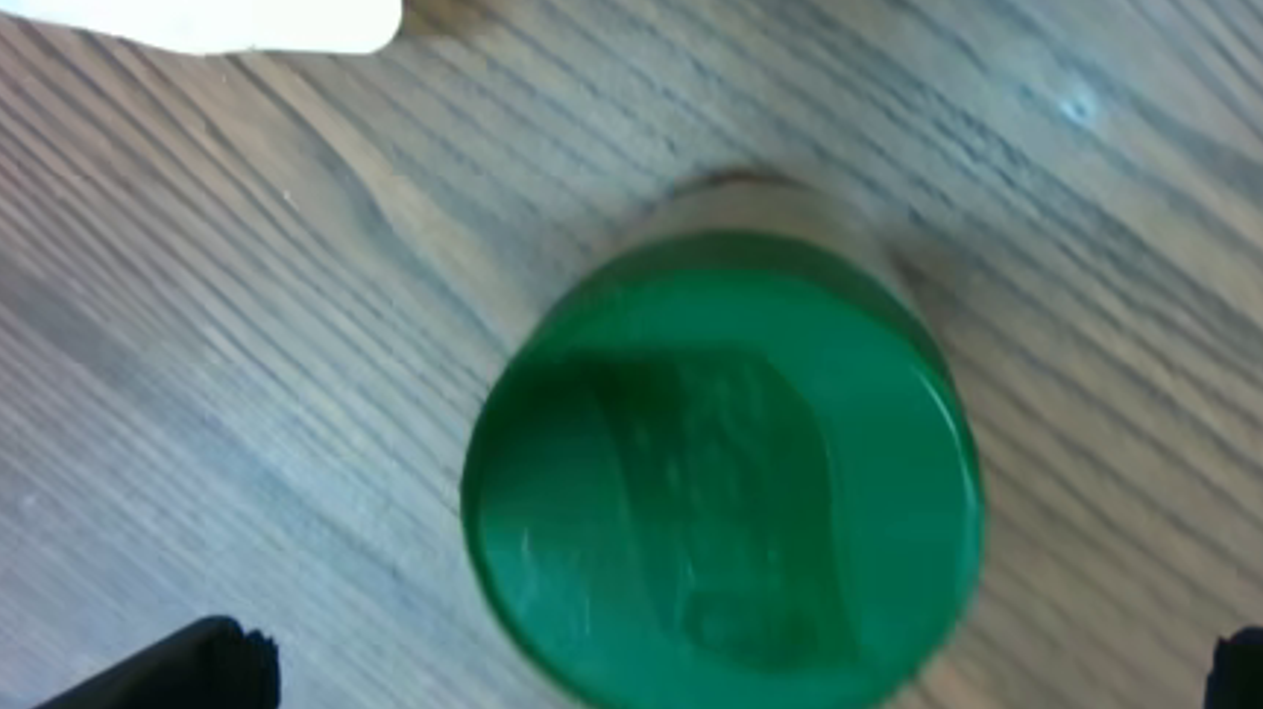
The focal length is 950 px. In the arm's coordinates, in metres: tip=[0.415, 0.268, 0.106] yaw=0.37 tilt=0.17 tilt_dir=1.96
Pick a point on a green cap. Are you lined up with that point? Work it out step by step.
Green cap: at (725, 493)
Going straight down, the gripper lands at: (760, 568)
Offset right in the picture ~ -0.004 m
Offset up in the picture ~ 0.010 m
Picture right, in the arm's axes = (cos(yaw), sin(yaw)) = (cos(0.37), sin(0.37)) = (0.932, 0.362)
Picture up, in the arm's axes = (-sin(yaw), cos(yaw)) = (-0.362, 0.932)
Move = offset right * picture right + offset up * picture up = -0.004 * (0.932, 0.362) + 0.010 * (-0.362, 0.932) = (-0.007, 0.008) m
New position = tip + move = (0.415, 0.268) + (-0.007, 0.008) = (0.408, 0.276) m
Distance to move = sqrt((-0.007)**2 + 0.008**2) = 0.011 m
Lined up (within 0.02 m)? 0.011 < 0.02, so yes
